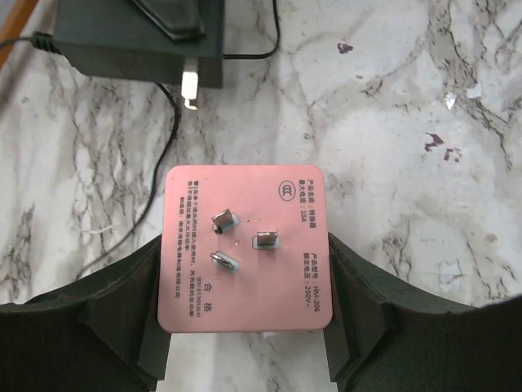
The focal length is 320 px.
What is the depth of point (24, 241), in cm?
24.4
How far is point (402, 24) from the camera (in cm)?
18.7
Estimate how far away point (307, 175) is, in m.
0.117
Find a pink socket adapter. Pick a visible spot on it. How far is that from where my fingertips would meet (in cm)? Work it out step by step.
Where the fingertips would meet: pixel (249, 240), depth ≈ 14.9 cm
Pink socket adapter: pixel (245, 261), depth ≈ 11.1 cm
Forward = object depth − fingertip depth = 11.1 − 14.9 = -3.8 cm
Right of the fingertips ≈ 0.1 cm
Down from the fingertips ≈ 0.3 cm
Distance = √(forward² + right² + down²) = √((-3.8)² + 0.1² + 0.3²) = 3.8 cm
